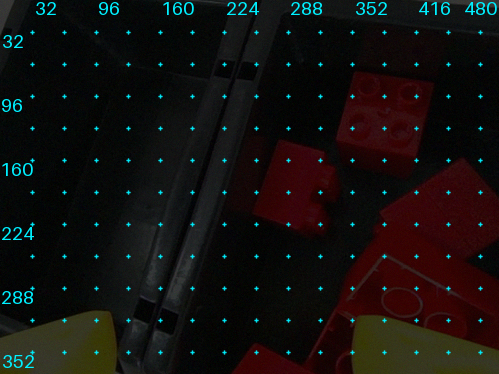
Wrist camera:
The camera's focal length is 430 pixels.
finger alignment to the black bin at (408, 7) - right by 5.6 cm, up by 6.1 cm
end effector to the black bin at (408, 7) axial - 8.1 cm
